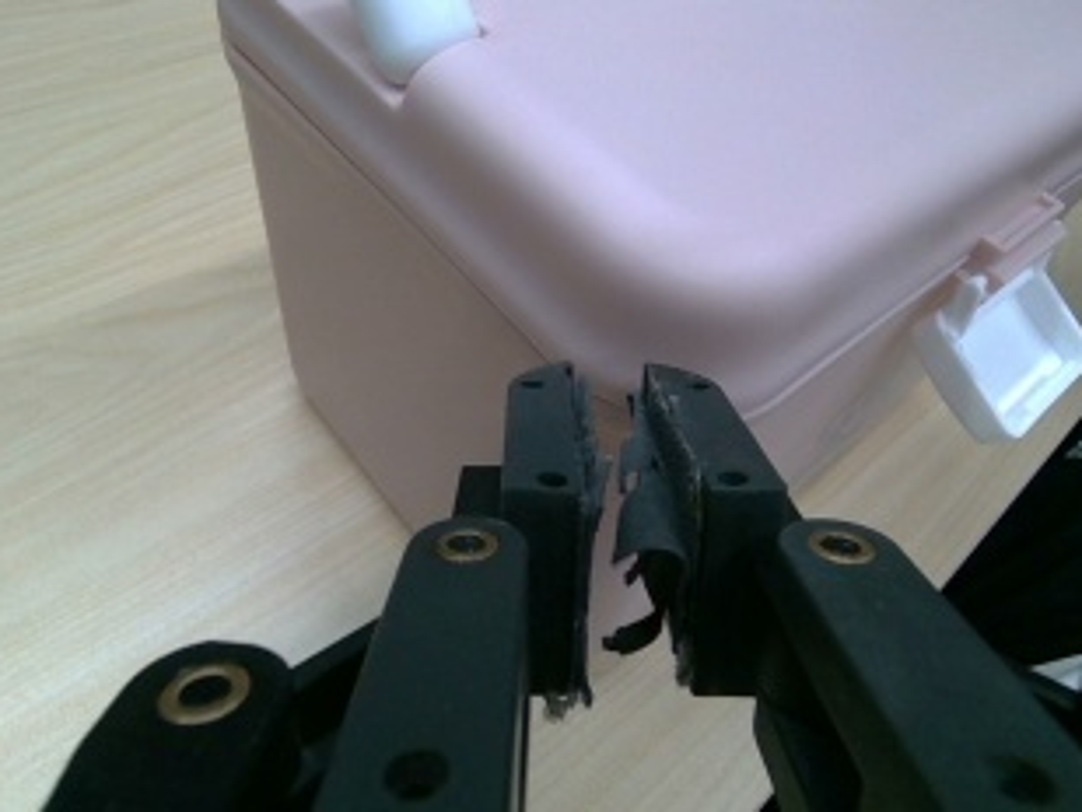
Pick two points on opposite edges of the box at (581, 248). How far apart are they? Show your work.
True size ≈ 19.0 cm
Edges: (271, 248), (1055, 248)
Size in the image = 1055 - 271 = 784 px
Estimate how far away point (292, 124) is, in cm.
16.2
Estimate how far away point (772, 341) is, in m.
0.107
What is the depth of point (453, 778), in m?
0.047
